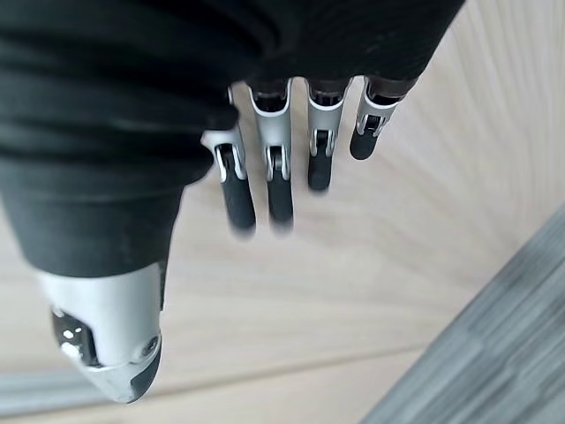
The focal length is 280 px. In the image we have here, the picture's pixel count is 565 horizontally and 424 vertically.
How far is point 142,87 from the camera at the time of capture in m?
0.039

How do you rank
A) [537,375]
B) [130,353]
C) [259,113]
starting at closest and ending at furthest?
[130,353] → [259,113] → [537,375]

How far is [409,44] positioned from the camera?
0.061 meters

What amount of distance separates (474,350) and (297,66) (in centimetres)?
74.8

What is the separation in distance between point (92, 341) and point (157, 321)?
0.016 meters

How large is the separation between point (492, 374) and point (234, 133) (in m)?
0.728

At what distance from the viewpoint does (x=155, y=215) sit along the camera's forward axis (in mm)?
51

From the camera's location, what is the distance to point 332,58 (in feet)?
0.215

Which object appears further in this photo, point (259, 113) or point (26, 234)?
point (259, 113)

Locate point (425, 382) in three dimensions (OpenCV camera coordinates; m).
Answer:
(0.366, 0.364, 0.644)

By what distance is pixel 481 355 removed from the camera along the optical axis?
0.582 m

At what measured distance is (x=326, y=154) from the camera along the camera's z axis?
183 millimetres

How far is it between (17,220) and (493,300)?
30.36 inches

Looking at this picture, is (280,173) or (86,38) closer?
(86,38)

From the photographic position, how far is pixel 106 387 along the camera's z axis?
7.4 cm

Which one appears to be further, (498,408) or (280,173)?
(498,408)

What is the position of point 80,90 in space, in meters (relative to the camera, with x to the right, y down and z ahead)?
(-0.024, -0.017, 0.035)

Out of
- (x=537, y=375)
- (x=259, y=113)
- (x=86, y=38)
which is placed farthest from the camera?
(x=537, y=375)

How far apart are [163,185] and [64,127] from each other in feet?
0.050

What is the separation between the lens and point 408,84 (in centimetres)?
10.9

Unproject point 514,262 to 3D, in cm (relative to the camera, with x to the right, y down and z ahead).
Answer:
(51.9, 7.9, 58.1)

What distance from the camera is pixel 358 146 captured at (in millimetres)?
185
